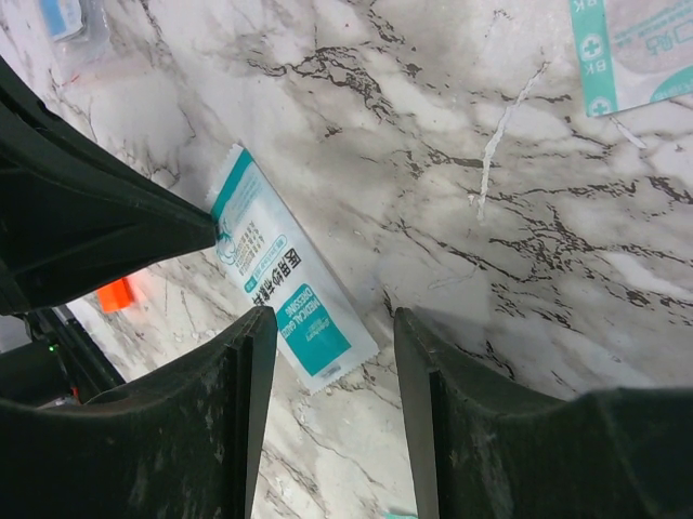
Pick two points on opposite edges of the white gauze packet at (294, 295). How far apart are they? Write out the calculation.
True size ≈ 10.7 cm
Edge pixels: (215, 177), (346, 372)
Size in pixels = √((346 - 215)² + (372 - 177)²) = 235 px
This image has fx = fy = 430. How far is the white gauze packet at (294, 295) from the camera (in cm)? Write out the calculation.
Distance = focal length × true size / size in pixels = 430 × 10.7 / 235 = 19.6 cm
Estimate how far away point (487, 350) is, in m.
0.135
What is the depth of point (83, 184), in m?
0.146
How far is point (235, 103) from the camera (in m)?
0.174
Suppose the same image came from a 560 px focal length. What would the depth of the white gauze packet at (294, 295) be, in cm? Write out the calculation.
Distance = focal length × true size / size in pixels = 560 × 10.7 / 235 = 25.5 cm
